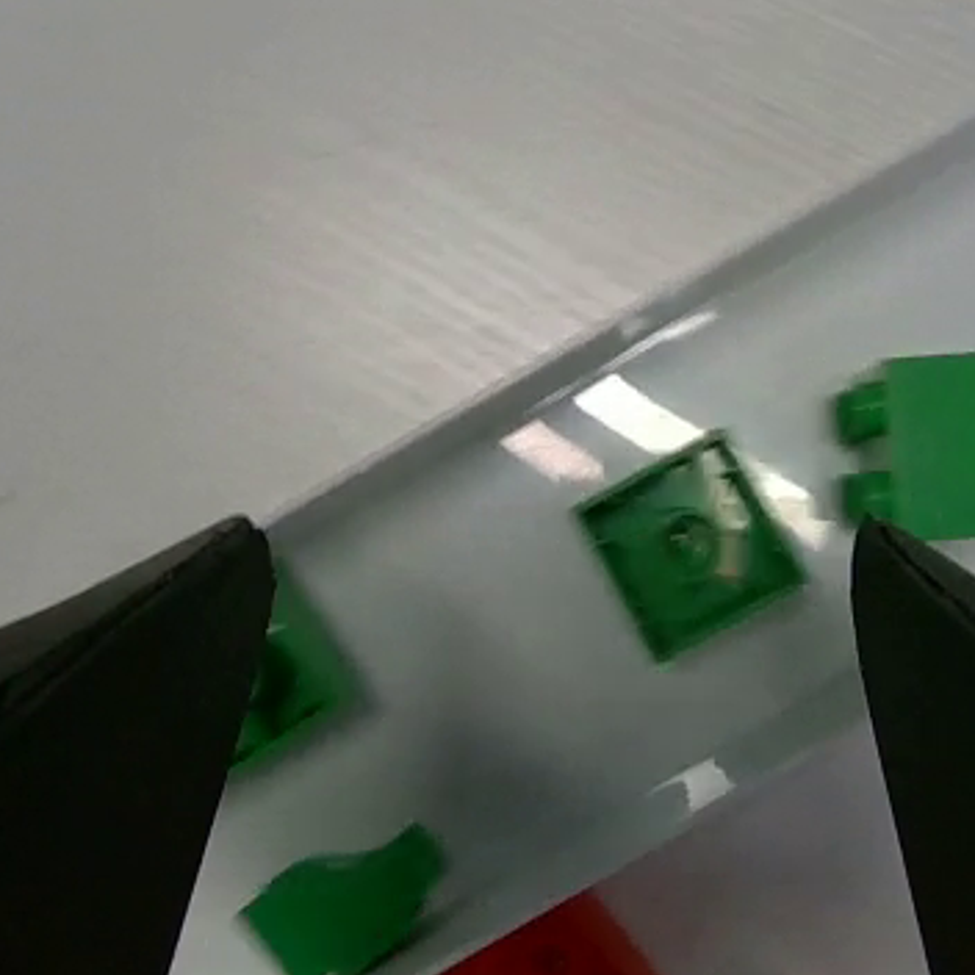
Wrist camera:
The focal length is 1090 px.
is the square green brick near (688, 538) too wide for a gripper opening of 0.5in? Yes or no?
yes
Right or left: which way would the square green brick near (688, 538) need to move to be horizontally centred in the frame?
left
